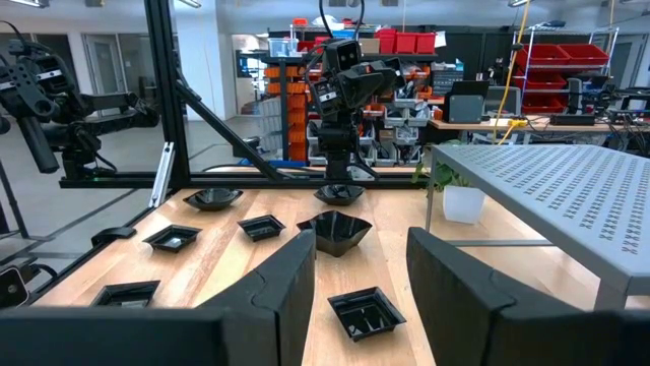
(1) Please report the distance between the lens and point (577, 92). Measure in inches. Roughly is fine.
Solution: 154 in.
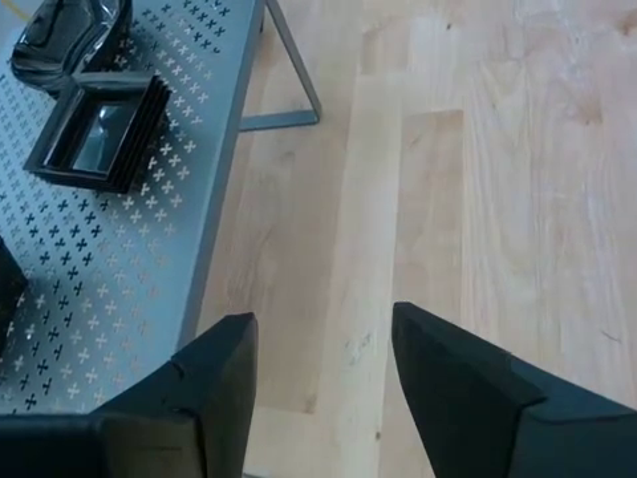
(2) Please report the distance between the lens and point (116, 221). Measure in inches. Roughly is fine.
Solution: 9 in.
